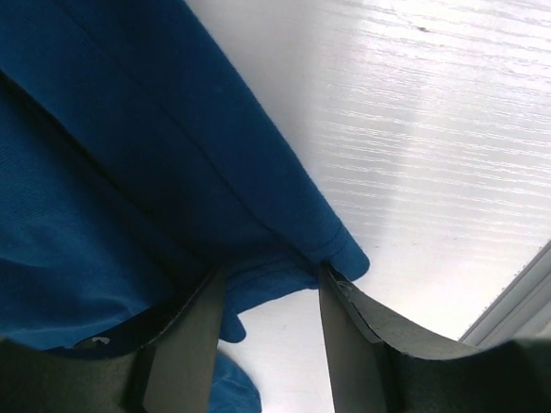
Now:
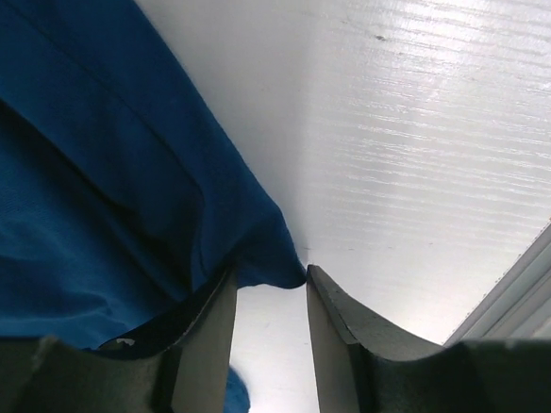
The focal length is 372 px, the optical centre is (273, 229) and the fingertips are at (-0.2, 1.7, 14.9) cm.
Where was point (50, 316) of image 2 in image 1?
[64, 325]
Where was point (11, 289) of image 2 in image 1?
[23, 298]
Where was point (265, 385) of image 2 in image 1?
[279, 388]
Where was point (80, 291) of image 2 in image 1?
[100, 297]
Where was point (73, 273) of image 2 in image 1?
[93, 279]
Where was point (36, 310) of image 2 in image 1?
[50, 320]
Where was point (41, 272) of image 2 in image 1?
[55, 279]
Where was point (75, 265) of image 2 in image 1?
[97, 270]
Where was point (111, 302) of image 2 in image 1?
[133, 307]
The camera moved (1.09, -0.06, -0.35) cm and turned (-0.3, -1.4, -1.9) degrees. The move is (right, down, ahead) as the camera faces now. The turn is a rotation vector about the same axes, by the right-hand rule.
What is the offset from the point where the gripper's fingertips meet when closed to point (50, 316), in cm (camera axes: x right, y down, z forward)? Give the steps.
Same point in image 1: (64, 325)
Lens distortion: small
Corrected for the turn = (64, 325) rotated by (0.3, 1.4, 1.9) degrees = (73, 315)
Shift in x = 73 - 50 = 23 px
Pixels from centre = 73 - 273 = -200 px
Depth = (focal length * move right - pixels from centre * move ahead) / shift = (372 * 1.09 - (-200) * (-0.35)) / 23 = (405.48 - 70) / 23 = 335.48 / 23 = 14.6 cm
Right of the camera: about -8.9 cm
Down from the camera: about 3.5 cm
Offset = (right, down, depth) - fingertips = (-8.9, 3.5, 14.6) - (-0.2, 1.7, 14.9) = (-8.7, 1.8, -0.3) cm
Would the fingertips close on that exact spot? no
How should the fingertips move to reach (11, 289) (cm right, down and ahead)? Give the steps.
Same point in image 1: (23, 298)
Lens distortion: small
Corrected for the turn = (23, 298) rotated by (0.3, 1.4, 1.9) degrees = (34, 287)
Shift in x = 34 - 11 = 23 px
Pixels from centre = 34 - 273 = -239 px
Depth = (focal length * move right - pixels from centre * move ahead) / shift = (372 * 1.09 - (-239) * (-0.35)) / 23 = (405.48 - 83.65) / 23 = 321.83 / 23 = 14.0 cm
Right of the camera = (x - centre x) * depth / focal length = (11 - 273) * 14.0 / 372 = -9.9 cm
Down from the camera = (y - centre y) * depth / focal length = (289 - 229) * 14.0 / 372 = 2.3 cm
Offset = (right, down, depth) - fingertips = (-9.9, 2.3, 14.0) - (-0.2, 1.7, 14.9) = (-9.7, 0.6, -0.9) cm
Would the fingertips close on that exact spot? no
